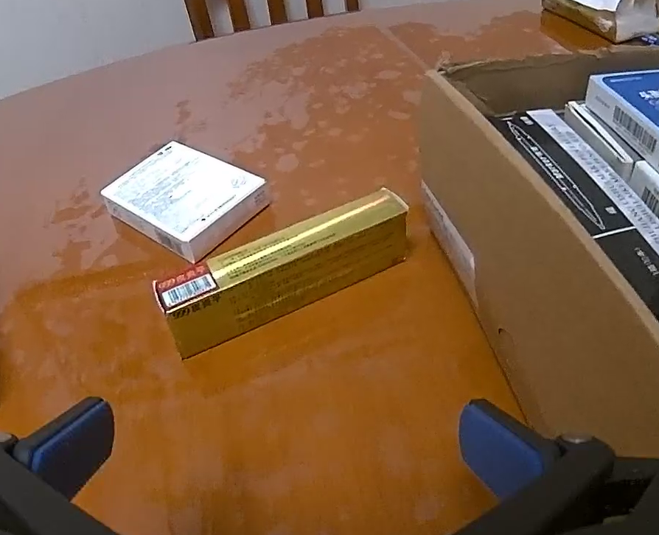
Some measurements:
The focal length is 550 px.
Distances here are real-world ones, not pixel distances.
**Question:** Let me check the distance from point (442, 152) to point (382, 261).
**Answer:** 74mm

**Question:** How far back from the lens is point (382, 261)?
**Answer:** 300mm

**Question:** Give me the depth of point (200, 59).
**Answer:** 549mm

